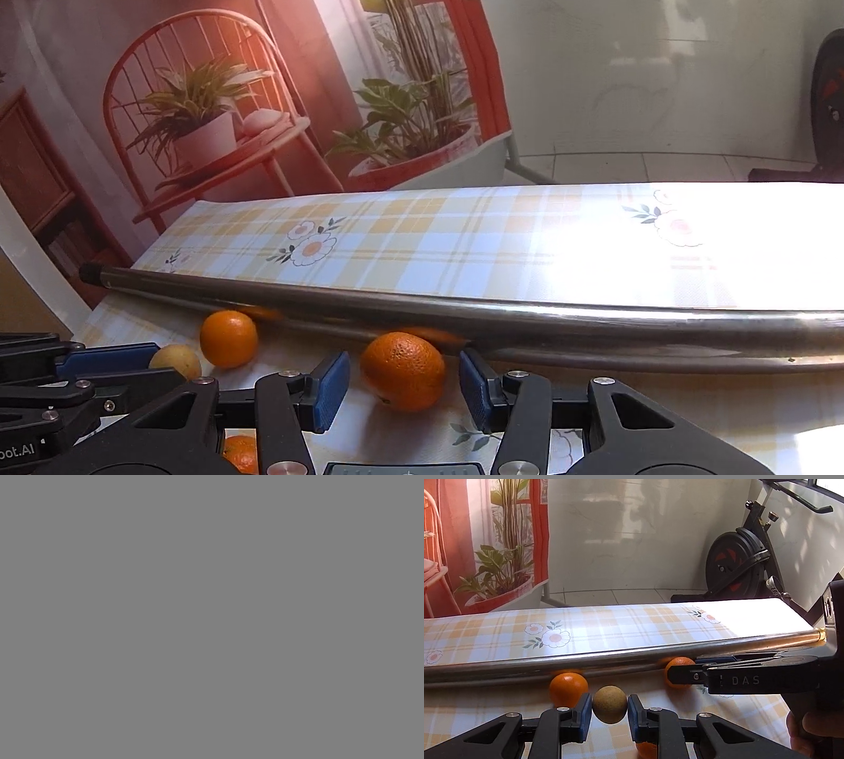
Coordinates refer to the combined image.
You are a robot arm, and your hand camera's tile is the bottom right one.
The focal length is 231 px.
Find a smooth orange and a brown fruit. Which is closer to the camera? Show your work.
Smooth orange: at (568, 688), depth ~ 20.7 cm
Brown fruit: at (609, 704), depth ~ 13.7 cm
Compare the depths: 13.7 < 20.7
Closer: brown fruit
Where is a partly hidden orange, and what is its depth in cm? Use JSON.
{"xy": [645, 750], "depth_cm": 16.9}
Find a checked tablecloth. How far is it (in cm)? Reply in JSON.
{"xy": [612, 627], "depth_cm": 33.3}
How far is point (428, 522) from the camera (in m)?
0.451
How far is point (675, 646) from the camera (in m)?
0.264
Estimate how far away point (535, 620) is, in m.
0.334
